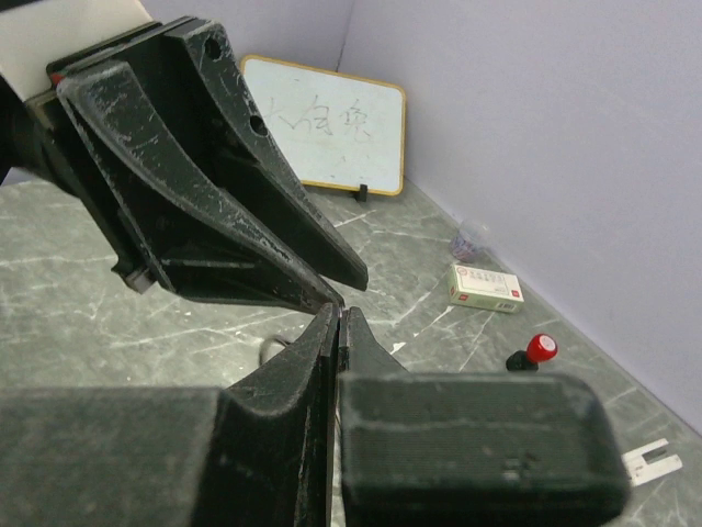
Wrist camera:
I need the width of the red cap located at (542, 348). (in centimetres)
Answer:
3.9
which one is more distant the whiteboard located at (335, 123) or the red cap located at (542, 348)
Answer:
whiteboard
